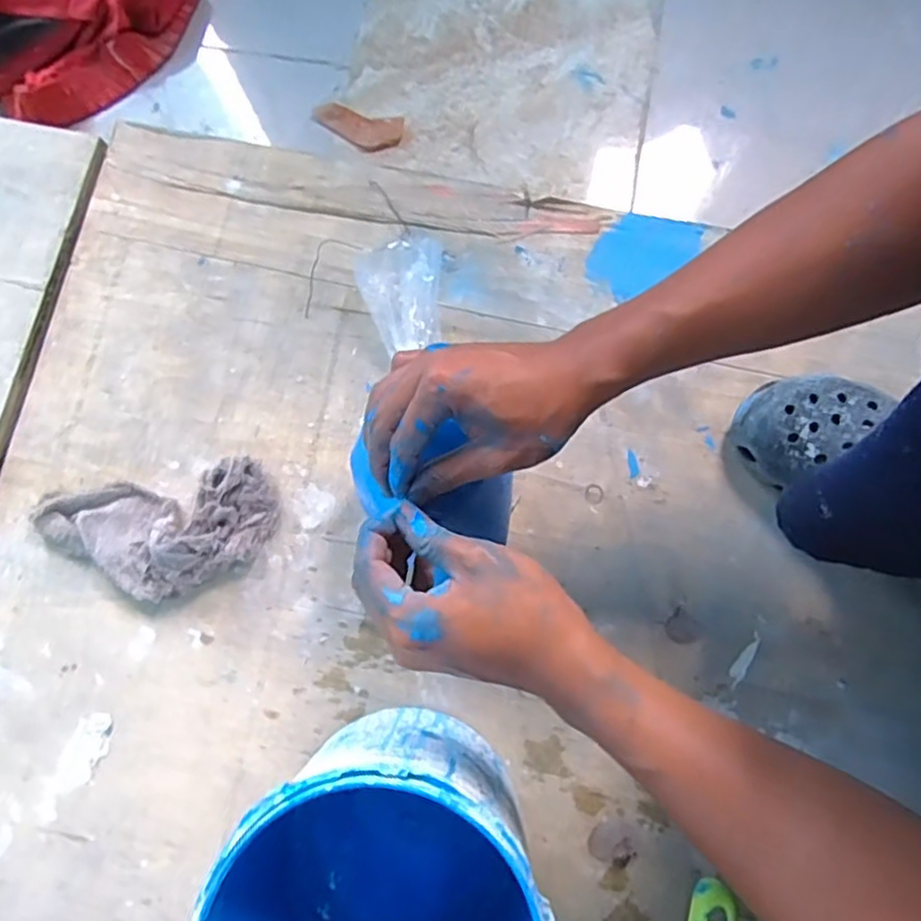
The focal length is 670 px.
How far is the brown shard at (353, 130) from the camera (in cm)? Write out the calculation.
Opposite edges: (312, 116), (404, 136)
Real size ≈ 10.0 cm
Size in the image = √((404 − 312)² + (136 − 116)²) = 94 px
Distance = focal length × real size / size in the image = 670 × 10.0 / 94 = 71.3 cm
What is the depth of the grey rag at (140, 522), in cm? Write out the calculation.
Opposite edges: (42, 538), (276, 487)
Real size ≈ 19.3 cm
Size in the image = √((276 − 42)² + (538 − 487)²) = 239 px
Distance = focal length × real size / size in the image = 670 × 19.3 / 239 = 54.1 cm
